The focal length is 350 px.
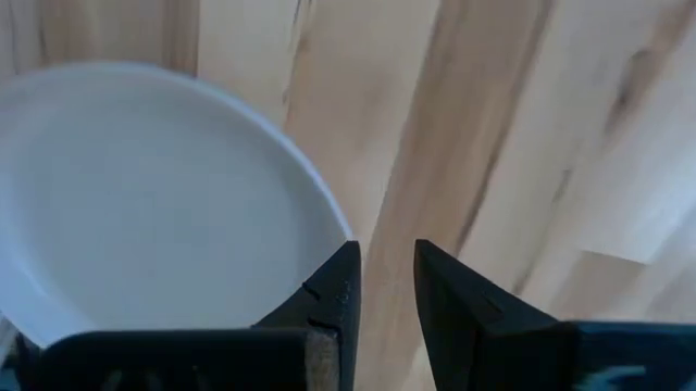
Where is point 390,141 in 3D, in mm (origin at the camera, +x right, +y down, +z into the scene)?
(16, -24, 153)

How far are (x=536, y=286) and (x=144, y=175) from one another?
0.20 meters

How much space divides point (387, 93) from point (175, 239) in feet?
0.43

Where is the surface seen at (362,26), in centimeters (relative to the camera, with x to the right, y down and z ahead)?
(0.3, -6.5, 13.5)

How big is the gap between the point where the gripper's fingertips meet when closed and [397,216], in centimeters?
6.0

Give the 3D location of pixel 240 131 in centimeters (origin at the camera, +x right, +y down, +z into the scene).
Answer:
(-5.0, -2.8, 15.6)

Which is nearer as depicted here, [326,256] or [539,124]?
[539,124]

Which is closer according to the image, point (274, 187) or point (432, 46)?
point (432, 46)

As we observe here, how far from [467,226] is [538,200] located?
0.03 metres

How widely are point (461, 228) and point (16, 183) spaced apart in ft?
0.73

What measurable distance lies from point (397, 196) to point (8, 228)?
0.21 metres

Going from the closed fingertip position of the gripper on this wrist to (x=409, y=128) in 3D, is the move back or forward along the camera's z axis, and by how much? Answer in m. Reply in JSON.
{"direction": "forward", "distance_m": 0.041}

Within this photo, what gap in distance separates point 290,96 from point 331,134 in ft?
0.08

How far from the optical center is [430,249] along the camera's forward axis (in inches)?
3.87

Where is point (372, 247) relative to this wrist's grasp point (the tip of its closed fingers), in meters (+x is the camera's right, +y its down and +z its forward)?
(-0.002, 0.007, 0.067)

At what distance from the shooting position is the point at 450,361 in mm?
74

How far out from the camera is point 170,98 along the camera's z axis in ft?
0.49

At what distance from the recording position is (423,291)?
90 millimetres

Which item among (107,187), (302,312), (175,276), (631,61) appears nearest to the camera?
(302,312)

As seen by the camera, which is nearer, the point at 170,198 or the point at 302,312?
the point at 302,312

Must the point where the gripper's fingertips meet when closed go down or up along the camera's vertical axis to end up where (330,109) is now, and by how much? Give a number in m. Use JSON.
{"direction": "up", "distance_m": 0.055}

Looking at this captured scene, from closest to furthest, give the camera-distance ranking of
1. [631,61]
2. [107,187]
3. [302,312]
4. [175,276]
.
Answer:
1. [302,312]
2. [631,61]
3. [107,187]
4. [175,276]

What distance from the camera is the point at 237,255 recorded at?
7.24 inches

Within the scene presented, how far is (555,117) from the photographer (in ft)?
0.47

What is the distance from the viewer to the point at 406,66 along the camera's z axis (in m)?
0.14

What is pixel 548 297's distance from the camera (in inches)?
7.15

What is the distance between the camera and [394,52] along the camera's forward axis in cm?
13.8
